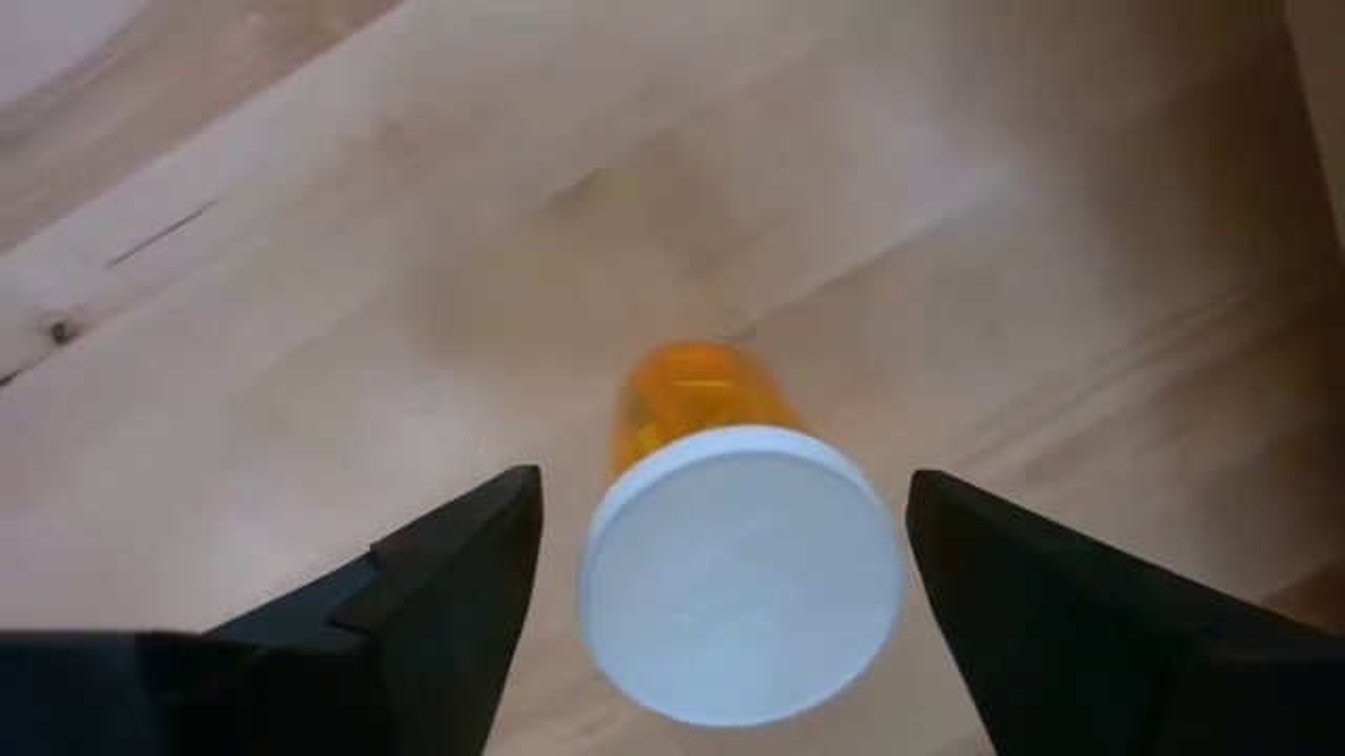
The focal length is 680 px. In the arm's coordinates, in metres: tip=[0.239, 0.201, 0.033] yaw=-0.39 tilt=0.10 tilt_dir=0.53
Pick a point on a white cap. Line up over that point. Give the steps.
White cap: at (736, 565)
Where the gripper would land: (739, 502)
Offset right in the picture ≈ -0.004 m
Offset up in the picture ≈ 0.001 m
Picture right, in the arm's axes = (cos(yaw), sin(yaw)) = (cos(-0.39), sin(-0.39)) = (0.925, -0.380)
Picture up, in the arm's axes = (-sin(yaw), cos(yaw)) = (0.380, 0.925)
Move = offset right * picture right + offset up * picture up = -0.004 * (0.925, -0.380) + 0.001 * (0.380, 0.925) = (-0.003, 0.002) m
Goal = tip + move = (0.239, 0.201) + (-0.003, 0.002) = (0.236, 0.203) m
Length of the move = sqrt((-0.003)^2 + 0.002^2) = 0.004 m
Lined up before the move (within 0.02 m)? 0.004 < 0.02, so yes
